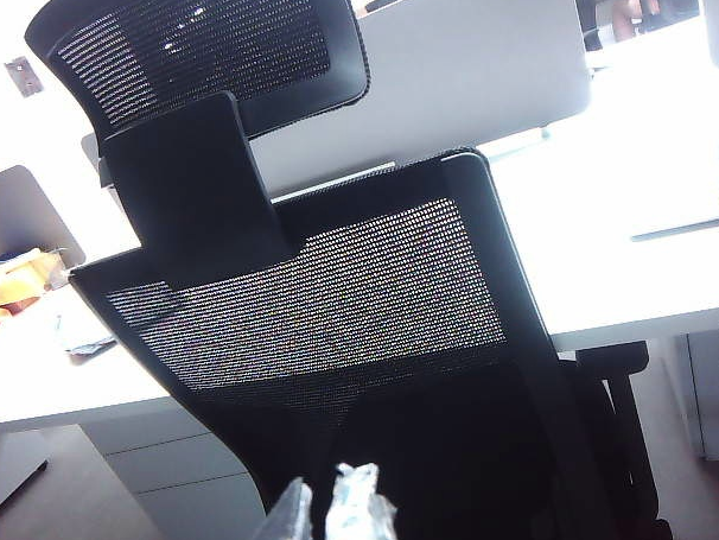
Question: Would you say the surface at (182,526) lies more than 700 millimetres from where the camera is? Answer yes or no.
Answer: yes

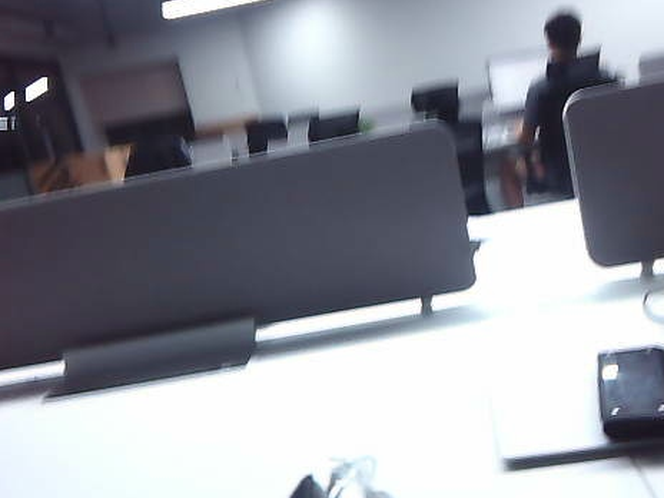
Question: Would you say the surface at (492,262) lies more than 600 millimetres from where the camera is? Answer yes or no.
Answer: yes

